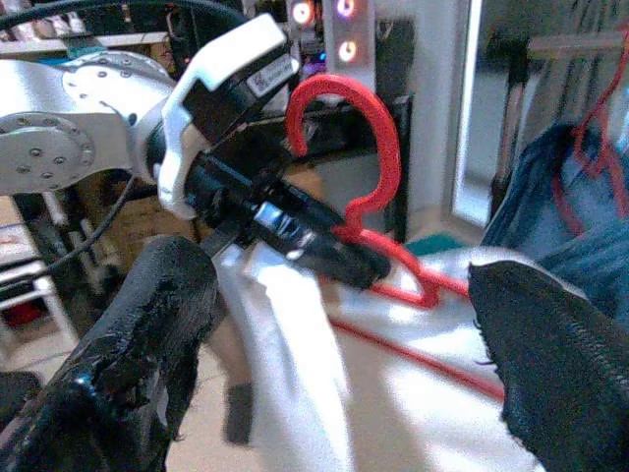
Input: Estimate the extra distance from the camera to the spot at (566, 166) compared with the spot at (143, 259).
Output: 16.8 in.
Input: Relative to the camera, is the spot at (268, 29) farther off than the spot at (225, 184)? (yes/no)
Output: No.
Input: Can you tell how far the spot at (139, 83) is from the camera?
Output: 8.7 in.
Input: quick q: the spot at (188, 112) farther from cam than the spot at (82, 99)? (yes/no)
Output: No.
